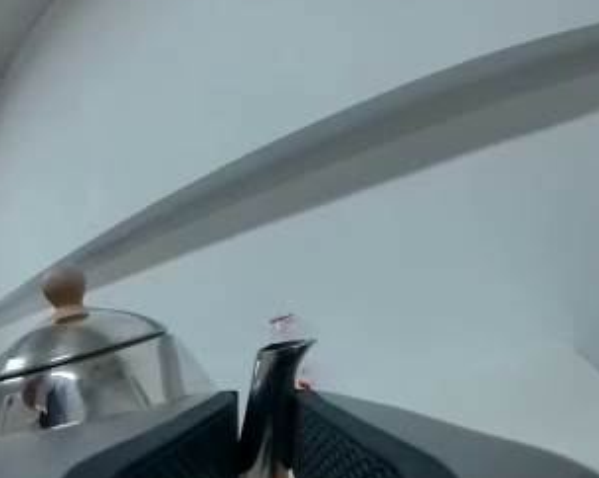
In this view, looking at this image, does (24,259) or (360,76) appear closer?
(360,76)

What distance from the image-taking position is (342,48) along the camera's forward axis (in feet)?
2.234

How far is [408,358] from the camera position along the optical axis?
0.770 meters

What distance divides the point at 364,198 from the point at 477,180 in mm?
299

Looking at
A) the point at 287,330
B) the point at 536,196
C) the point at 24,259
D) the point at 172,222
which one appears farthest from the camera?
the point at 24,259

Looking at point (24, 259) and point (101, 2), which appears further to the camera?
point (24, 259)

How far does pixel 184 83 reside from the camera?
86.4cm

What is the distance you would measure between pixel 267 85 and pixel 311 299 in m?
0.615

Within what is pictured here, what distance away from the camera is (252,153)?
30.20 inches

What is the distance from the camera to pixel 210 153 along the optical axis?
0.815 m

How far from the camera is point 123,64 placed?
39.12 inches

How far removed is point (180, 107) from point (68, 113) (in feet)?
2.646

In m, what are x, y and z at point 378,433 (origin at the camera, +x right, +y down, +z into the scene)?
(0.022, 0.053, 0.072)

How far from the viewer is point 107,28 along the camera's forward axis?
3.482 ft

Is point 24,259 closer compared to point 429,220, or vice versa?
point 429,220

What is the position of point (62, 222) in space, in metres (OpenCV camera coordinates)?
(-1.079, -0.084, 1.128)

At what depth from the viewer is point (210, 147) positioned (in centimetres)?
81.5

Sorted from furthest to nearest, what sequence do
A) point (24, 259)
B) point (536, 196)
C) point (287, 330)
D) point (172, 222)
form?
point (24, 259)
point (172, 222)
point (287, 330)
point (536, 196)

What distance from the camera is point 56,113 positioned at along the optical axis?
119.7 cm

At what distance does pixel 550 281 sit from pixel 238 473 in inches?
33.84

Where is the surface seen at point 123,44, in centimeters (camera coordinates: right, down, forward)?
(-72.0, -82.8, 100.4)

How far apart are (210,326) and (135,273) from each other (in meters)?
0.436

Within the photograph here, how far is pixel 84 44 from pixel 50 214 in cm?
88.1
